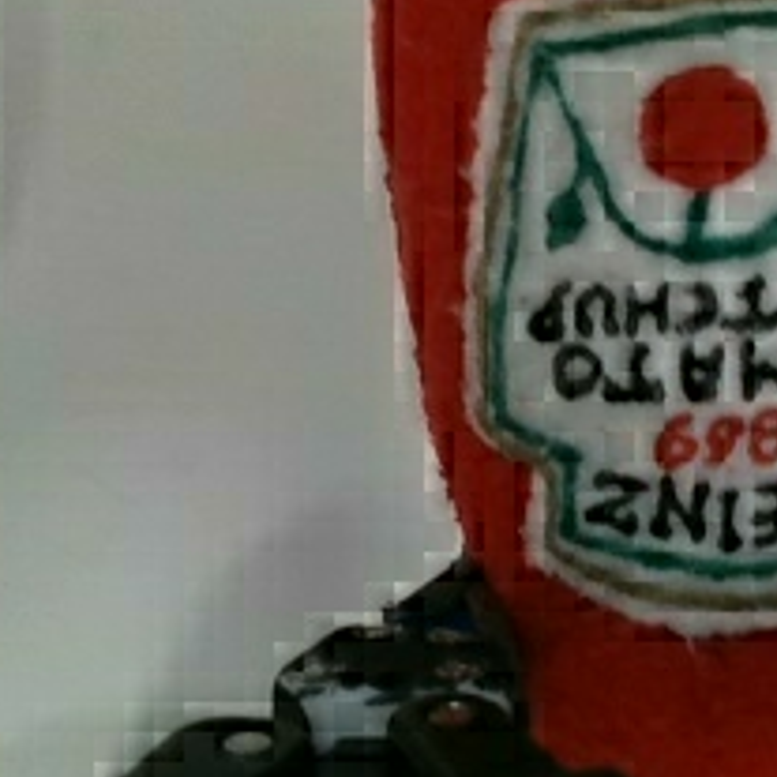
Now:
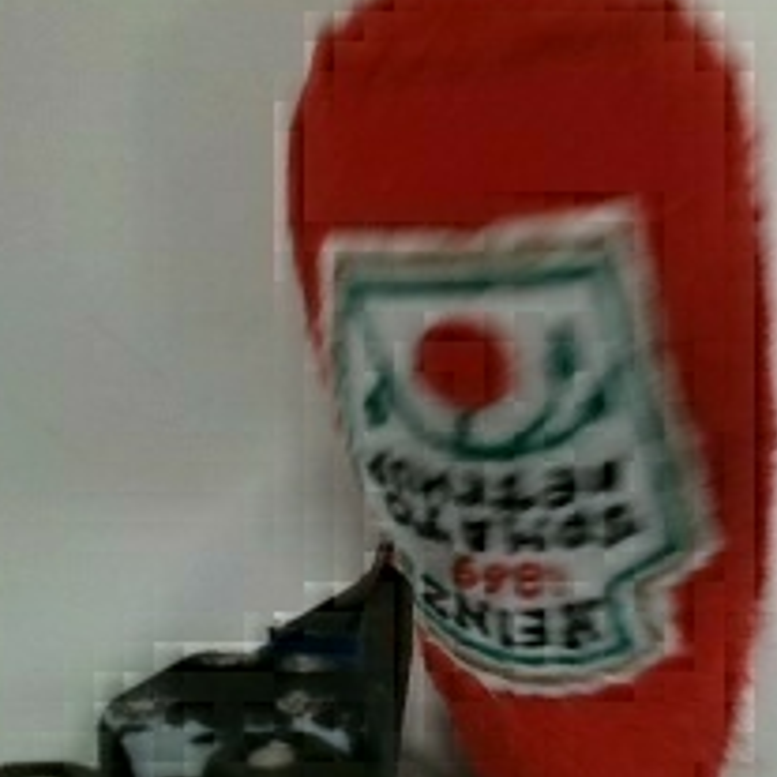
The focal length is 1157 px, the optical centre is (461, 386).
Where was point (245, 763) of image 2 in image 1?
on the gripper
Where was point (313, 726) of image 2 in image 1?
on the gripper
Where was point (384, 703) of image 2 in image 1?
on the gripper
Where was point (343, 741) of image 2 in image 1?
on the gripper
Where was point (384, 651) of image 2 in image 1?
on the gripper
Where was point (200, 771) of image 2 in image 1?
on the gripper
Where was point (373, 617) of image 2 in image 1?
on the gripper
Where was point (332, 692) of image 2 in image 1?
on the gripper
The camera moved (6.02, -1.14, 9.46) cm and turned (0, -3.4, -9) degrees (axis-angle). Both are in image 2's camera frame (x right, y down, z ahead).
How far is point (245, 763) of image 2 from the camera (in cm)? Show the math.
Match in image 1: it moves with the camera, so can't triangulate
Estimated depth: about 10.1 cm
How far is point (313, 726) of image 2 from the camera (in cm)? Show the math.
Match in image 1: it moves with the camera, so can't triangulate
Estimated depth: about 10.9 cm
